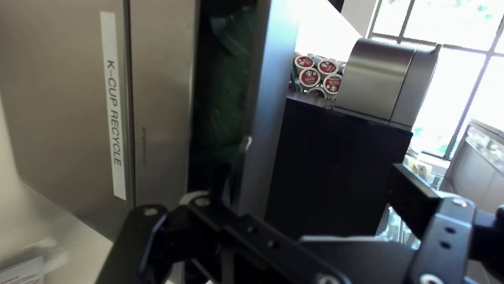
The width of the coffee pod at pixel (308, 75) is 4.9 centimetres.
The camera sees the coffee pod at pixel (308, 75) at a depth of 69.9 centimetres.
